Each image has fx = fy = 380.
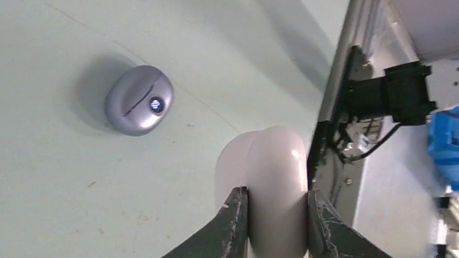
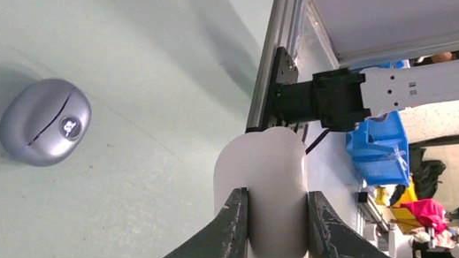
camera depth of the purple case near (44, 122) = 247 mm.
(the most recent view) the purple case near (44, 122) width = 62 mm.
